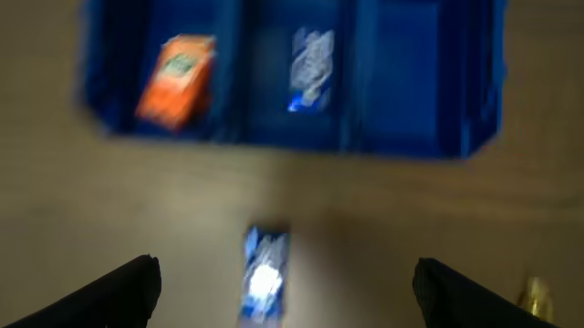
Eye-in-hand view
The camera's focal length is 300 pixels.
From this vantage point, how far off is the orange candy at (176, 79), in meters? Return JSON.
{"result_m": 0.243}
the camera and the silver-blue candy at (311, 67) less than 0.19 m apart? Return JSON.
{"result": false}
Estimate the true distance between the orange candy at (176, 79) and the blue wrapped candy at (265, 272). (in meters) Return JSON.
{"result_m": 0.178}
